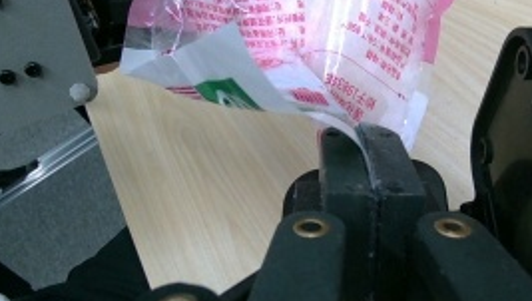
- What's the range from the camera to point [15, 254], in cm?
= 125.2
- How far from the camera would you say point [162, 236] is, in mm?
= 326
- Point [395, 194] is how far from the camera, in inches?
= 3.1
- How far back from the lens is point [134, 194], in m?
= 0.359
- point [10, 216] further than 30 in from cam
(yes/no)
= Yes.
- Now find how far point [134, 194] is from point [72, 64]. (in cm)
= 23.7
